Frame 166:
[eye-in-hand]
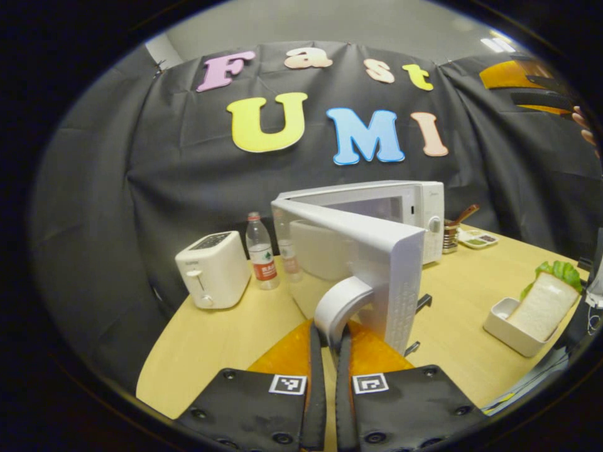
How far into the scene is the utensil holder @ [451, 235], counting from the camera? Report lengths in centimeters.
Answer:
From the viewpoint of this photo, the utensil holder @ [451, 235] is 54.2 cm away.
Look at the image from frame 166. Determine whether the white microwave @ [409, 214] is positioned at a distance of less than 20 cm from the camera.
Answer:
no
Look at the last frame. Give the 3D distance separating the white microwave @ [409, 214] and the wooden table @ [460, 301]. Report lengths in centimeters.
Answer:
A straight line from the white microwave @ [409, 214] to the wooden table @ [460, 301] would be 29.1 cm long.
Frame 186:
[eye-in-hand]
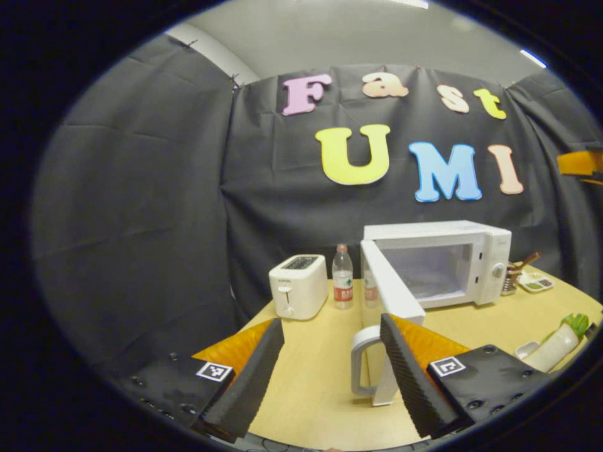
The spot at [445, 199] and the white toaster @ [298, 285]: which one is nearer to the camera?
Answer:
Of the spot at [445, 199] and the white toaster @ [298, 285], the one in front from the camera's view is the white toaster @ [298, 285].
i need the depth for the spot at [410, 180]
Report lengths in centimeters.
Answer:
The distance from the camera to the spot at [410, 180] comes out to 79.5 cm.
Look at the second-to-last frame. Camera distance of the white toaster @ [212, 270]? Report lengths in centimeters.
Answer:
The camera is separated from the white toaster @ [212, 270] by 43.7 cm.
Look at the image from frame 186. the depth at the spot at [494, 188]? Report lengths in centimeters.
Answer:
The z-distance from the camera to the spot at [494, 188] is 64.9 cm.
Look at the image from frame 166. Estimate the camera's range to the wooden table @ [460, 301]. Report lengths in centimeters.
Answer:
The wooden table @ [460, 301] lies at roughly 31.3 cm from the camera.
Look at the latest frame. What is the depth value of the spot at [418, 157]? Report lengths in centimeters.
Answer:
The distance from the camera to the spot at [418, 157] is 77.0 cm.
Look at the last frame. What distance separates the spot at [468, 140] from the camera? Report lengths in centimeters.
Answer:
Seen from the camera, the spot at [468, 140] lies at a depth of 68.5 cm.
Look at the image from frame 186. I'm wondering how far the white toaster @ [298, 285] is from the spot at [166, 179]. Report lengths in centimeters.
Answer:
Between the spot at [166, 179] and the white toaster @ [298, 285], the distance is 68.8 cm.
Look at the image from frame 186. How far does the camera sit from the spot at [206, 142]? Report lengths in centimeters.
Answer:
The depth at the spot at [206, 142] is 86.4 cm.
